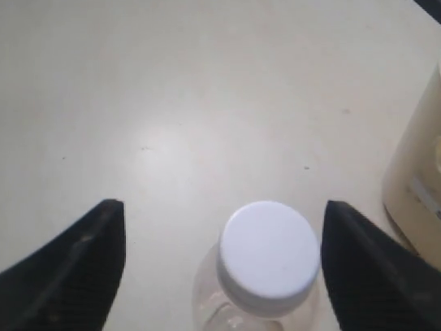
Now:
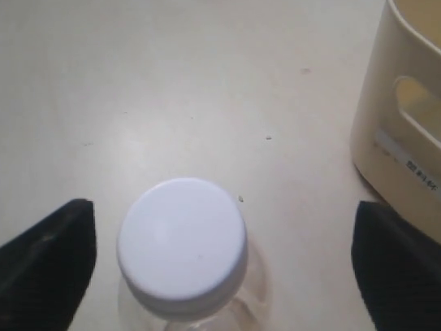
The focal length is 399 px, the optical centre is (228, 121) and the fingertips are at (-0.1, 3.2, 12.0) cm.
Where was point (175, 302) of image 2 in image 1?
[261, 299]
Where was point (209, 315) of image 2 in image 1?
[270, 317]
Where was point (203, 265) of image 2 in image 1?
[284, 275]
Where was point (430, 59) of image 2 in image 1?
out of view
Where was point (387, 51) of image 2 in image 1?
[432, 113]
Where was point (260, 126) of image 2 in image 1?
[299, 156]
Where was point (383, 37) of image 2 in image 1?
[430, 100]
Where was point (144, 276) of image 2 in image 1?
[241, 274]
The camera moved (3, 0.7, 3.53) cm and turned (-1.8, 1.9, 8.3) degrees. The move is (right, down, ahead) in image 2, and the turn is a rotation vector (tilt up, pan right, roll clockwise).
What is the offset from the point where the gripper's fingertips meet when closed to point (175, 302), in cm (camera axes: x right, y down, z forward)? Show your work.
In image 1: (261, 299)
Lens distortion: small
With the camera's turn undone = (261, 299) rotated by (1.8, -1.9, -8.3) degrees = (271, 278)
Parallax in x = 271 − 175 = 96 px
Pixels from centre = 271 − 228 = 43 px
Depth = (focal length × move right − pixels from centre × move ahead) ÷ parallax = (399 × 3 − 43 × 3.53) ÷ 96 = (1197 − 151.79) ÷ 96 = 1045.21 ÷ 96 = 10.9 cm
Right of the camera = (x − centre x) × depth ÷ focal length = (175 − 228) × 10.9 ÷ 399 = -1.4 cm
Down from the camera = (y − centre y) × depth ÷ focal length = (302 − 121) × 10.9 ÷ 399 = 4.9 cm
From the fingertips = (right, down, depth) − fingertips = (-1.4, 4.9, 10.9) − (-0.1, 3.2, 12.0) = (-1.3, 1.7, -1.1) cm
Between the fingers? maybe
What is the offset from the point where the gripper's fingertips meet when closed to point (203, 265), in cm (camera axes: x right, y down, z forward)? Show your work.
In image 1: (284, 275)
Lens distortion: small
With the camera's turn undone = (284, 275) rotated by (1.8, -1.9, -8.3) degrees = (290, 252)
Parallax in x = 290 − 203 = 87 px
Pixels from centre = 290 − 228 = 62 px
Depth = (focal length × move right − pixels from centre × move ahead) ÷ parallax = (399 × 3 − 62 × 3.53) ÷ 87 = (1197 − 218.86) ÷ 87 = 978.14 ÷ 87 = 11.2 cm
Right of the camera = (x − centre x) × depth ÷ focal length = (203 − 228) × 11.2 ÷ 399 = -0.7 cm
Down from the camera = (y − centre y) × depth ÷ focal length = (265 − 121) × 11.2 ÷ 399 = 4.0 cm
From the fingertips = (right, down, depth) − fingertips = (-0.7, 4.0, 11.2) − (-0.1, 3.2, 12.0) = (-0.6, 0.8, -0.8) cm
Between the fingers? yes
